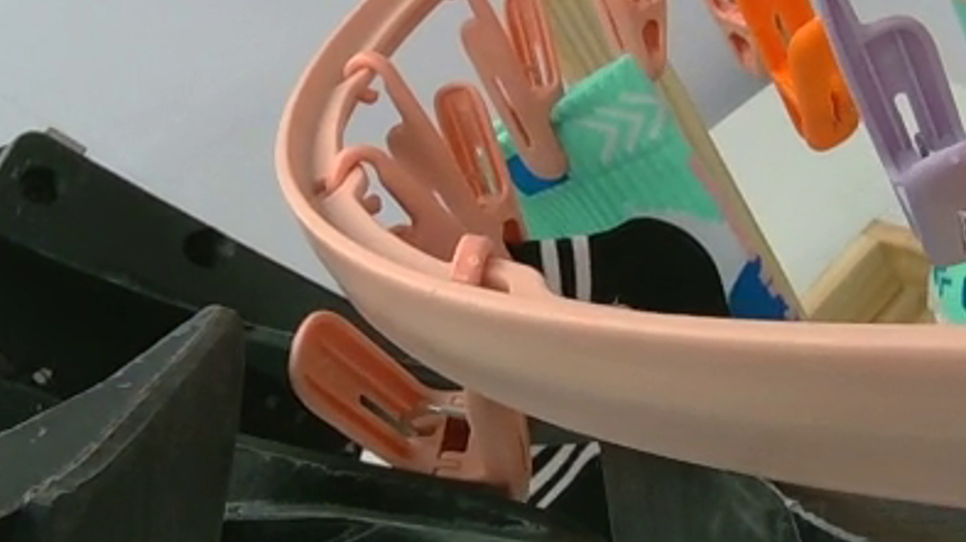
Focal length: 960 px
### Determine whether the sock near column 574, row 204 is within 0.025 m of the end-effector fingertips.
Nope.

